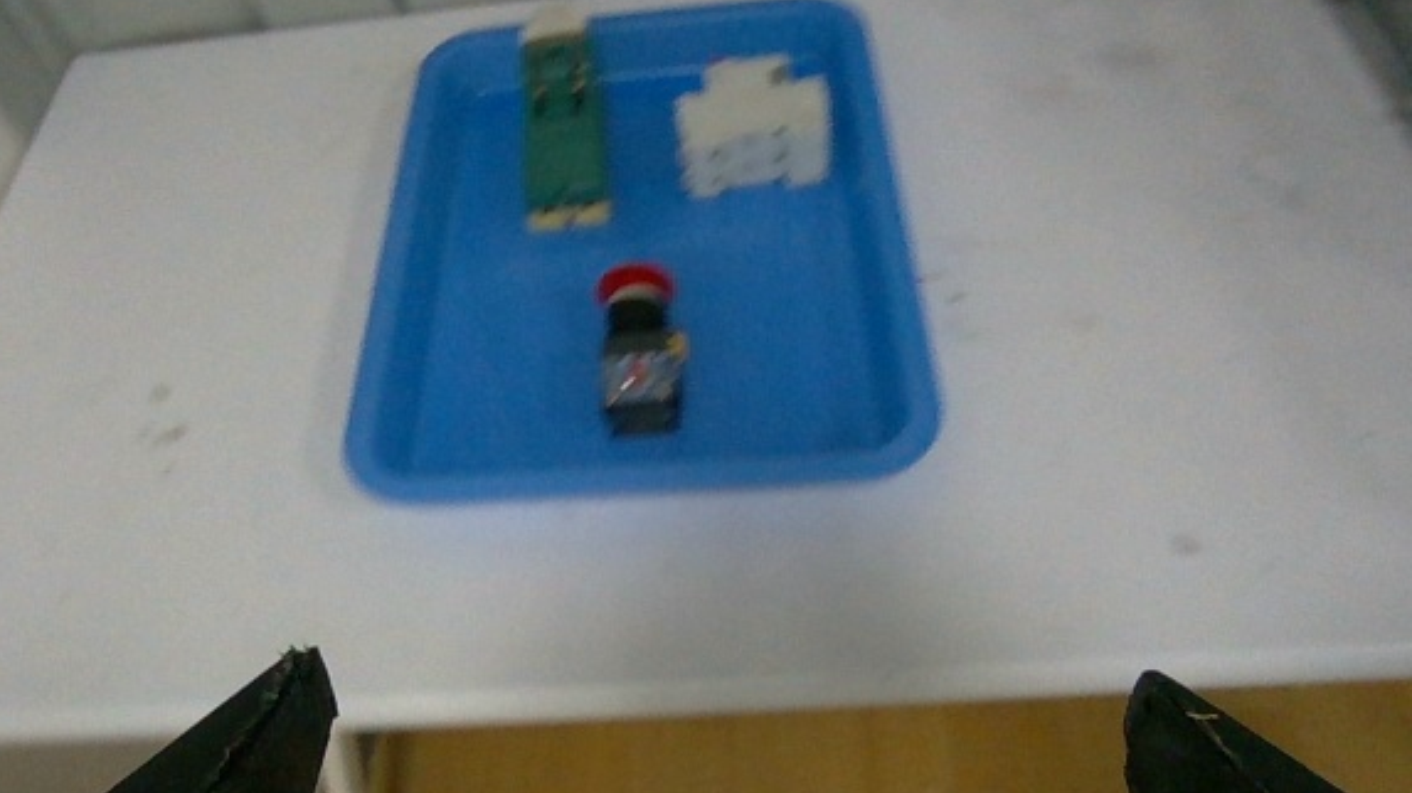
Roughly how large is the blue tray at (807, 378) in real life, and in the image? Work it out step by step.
Real span ≈ 25.3 cm
Edge pixels: (379, 270), (903, 232)
Apparent span = √((903 − 379)² + (270 − 232)²) = 525 px
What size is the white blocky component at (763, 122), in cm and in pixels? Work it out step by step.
Real span ≈ 7.7 cm
Edge pixels: (679, 132), (828, 116)
Apparent span = √((828 − 679)² + (132 − 116)²) = 150 px
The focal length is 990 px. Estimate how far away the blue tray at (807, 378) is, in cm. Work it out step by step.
Depth = focal length × real span / apparent span = 990 × 25.3 / 525 = 47.7 cm
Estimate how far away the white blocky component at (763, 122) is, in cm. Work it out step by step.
Depth = focal length × real span / apparent span = 990 × 7.7 / 150 = 50.8 cm
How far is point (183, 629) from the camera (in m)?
0.439
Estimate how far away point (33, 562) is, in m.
0.468
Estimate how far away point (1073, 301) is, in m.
0.467
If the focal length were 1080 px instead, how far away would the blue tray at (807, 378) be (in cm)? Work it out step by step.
Depth = focal length × real span / apparent span = 1080 × 25.3 / 525 = 52.0 cm
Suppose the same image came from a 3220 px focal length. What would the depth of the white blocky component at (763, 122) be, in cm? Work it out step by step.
Depth = focal length × real span / apparent span = 3220 × 7.7 / 150 = 165.3 cm
